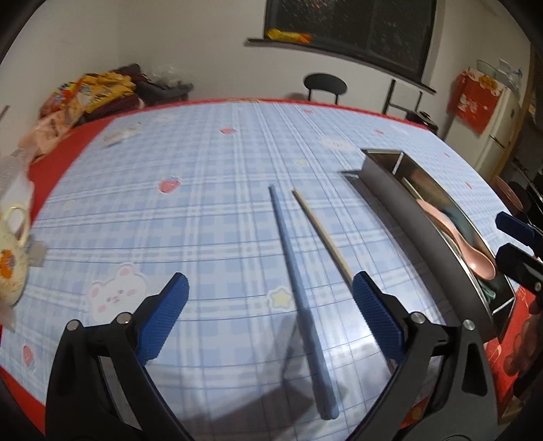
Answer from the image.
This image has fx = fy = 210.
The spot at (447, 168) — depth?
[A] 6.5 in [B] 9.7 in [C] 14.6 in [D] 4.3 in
C
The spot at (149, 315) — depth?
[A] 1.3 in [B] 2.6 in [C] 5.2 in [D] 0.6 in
B
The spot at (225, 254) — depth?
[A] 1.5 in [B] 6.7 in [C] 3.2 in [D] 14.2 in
B
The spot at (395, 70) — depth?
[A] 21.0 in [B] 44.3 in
B
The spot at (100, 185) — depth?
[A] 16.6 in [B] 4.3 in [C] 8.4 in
C
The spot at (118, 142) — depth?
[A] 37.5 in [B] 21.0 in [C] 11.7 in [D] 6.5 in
C
